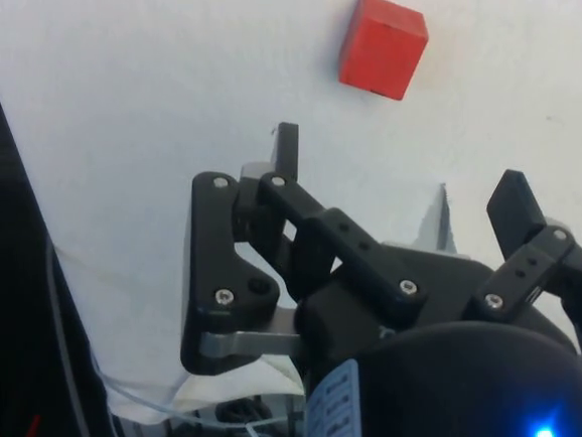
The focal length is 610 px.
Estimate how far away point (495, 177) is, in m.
0.544
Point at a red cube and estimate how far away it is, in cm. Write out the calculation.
Pixel: (382, 47)
Edges: (346, 35), (419, 60)
Apparent span = √((419 - 346)² + (60 - 35)²) = 77 px
Real span ≈ 5.8 cm
Distance = focal length · real span / apparent span = 610 · 5.8 / 77 = 45.9 cm
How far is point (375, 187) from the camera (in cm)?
55.4
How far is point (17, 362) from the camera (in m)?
1.044
